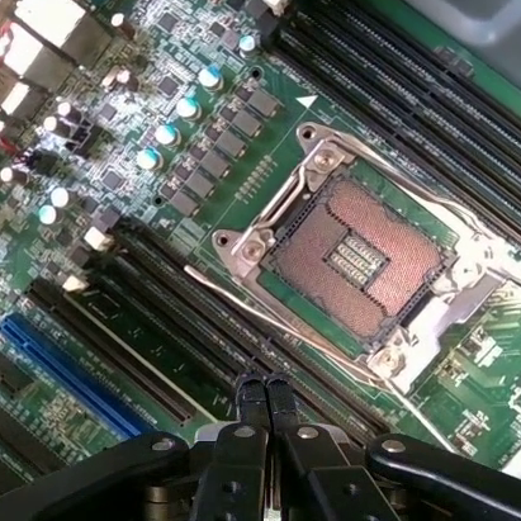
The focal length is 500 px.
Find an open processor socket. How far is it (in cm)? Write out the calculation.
Position in the image: (356, 255)
Edge pixels: (280, 190), (449, 326)
Size in the image = √((449 − 280)² + (326 − 190)²) = 217 px
Actual size ≈ 8.4 cm
Distance from the camera = focal length × actual size ÷ size in the image = 500 × 8.4 ÷ 217 = 19.4 cm
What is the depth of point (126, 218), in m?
0.20
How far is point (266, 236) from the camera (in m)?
0.20
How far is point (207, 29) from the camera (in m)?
0.21
